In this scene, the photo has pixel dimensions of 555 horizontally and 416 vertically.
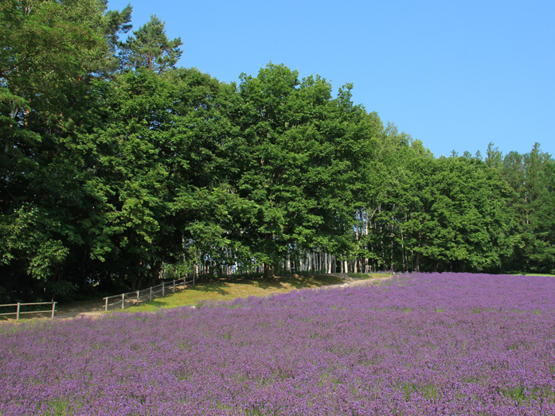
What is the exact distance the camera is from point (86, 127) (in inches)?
951

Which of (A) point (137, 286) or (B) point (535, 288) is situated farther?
(A) point (137, 286)

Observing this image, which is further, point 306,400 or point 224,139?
point 224,139

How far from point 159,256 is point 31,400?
24737mm

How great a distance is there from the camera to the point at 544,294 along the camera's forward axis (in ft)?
60.9

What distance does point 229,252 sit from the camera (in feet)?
113

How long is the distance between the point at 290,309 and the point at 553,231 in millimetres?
57792

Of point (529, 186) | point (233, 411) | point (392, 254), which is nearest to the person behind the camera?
point (233, 411)

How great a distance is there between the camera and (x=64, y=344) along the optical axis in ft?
36.9

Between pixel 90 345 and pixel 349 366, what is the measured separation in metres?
6.82

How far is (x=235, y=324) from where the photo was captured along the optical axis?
516 inches

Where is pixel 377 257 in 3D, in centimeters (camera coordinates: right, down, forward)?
(1070, 529, 4350)

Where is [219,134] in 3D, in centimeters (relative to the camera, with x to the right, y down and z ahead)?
(-416, -533, 3055)

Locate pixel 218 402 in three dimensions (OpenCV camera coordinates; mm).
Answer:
(-837, 2819, 6072)

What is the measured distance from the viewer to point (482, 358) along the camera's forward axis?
7587mm

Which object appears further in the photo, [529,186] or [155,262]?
[529,186]

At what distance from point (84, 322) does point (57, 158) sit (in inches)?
406

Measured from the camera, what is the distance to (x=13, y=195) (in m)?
22.8

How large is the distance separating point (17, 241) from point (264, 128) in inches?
715

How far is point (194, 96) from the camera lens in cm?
3084

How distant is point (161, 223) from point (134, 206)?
396 centimetres

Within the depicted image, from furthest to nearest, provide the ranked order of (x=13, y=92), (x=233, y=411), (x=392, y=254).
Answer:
(x=392, y=254)
(x=13, y=92)
(x=233, y=411)

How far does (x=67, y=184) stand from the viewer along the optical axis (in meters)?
21.3
